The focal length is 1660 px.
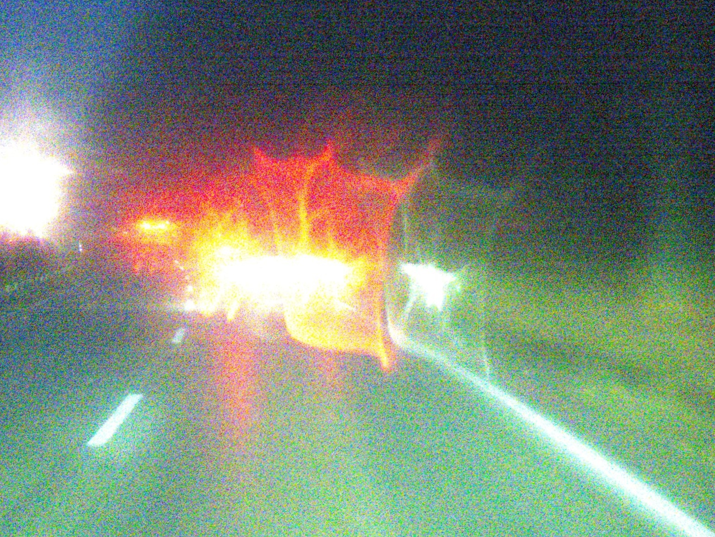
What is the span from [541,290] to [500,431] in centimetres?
1698

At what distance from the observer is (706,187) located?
24190 mm

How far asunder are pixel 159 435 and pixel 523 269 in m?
23.9

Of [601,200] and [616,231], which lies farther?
[601,200]

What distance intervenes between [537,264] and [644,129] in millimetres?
8950

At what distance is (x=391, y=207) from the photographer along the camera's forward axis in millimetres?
63063

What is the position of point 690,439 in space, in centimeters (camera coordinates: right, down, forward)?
(241, 123, 1210)

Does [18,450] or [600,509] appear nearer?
[600,509]

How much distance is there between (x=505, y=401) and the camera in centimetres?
1611

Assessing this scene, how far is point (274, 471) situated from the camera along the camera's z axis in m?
11.1

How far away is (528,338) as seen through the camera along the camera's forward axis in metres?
24.5

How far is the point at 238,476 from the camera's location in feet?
36.2

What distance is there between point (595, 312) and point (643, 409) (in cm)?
1159

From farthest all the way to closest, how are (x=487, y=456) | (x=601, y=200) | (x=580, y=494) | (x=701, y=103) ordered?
(x=601, y=200)
(x=701, y=103)
(x=487, y=456)
(x=580, y=494)

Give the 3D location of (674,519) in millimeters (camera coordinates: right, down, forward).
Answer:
(1796, 1411, 9460)

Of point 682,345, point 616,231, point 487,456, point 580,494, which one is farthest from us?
point 616,231

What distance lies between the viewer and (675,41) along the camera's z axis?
934 inches

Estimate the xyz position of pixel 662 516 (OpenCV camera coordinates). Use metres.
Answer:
(1.73, 1.40, 9.48)

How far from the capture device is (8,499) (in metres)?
10.2

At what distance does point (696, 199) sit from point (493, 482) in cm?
1375

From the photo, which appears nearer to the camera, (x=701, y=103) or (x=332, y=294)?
(x=701, y=103)

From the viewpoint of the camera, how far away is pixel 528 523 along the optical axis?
917cm

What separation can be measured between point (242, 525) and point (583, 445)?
14.1 feet
